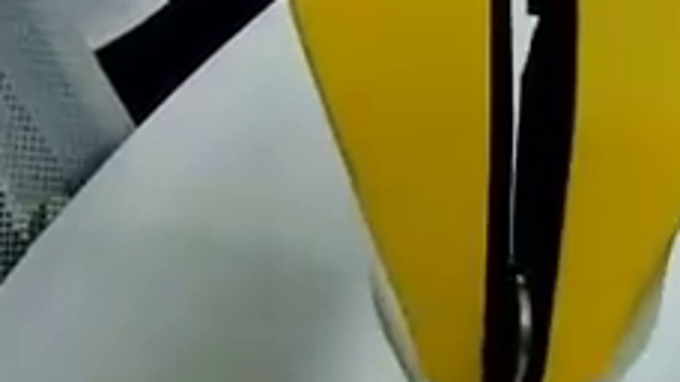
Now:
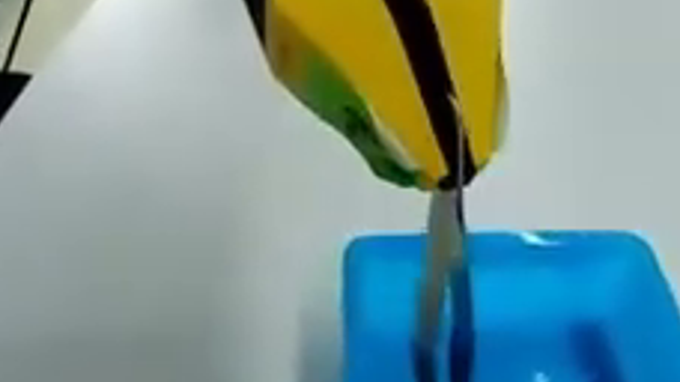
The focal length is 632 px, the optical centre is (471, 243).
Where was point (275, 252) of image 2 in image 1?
hidden
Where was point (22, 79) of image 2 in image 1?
out of view
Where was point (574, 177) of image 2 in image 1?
out of view
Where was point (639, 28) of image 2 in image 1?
out of view
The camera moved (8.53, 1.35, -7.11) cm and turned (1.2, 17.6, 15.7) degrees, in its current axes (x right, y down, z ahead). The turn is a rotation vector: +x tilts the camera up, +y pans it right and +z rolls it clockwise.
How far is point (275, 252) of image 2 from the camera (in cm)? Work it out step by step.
In image 1: hidden, so can't triangulate
Estimated depth ~ 29.6 cm
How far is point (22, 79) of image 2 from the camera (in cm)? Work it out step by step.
In image 1: out of view, so can't triangulate
Estimated depth ~ 75.1 cm
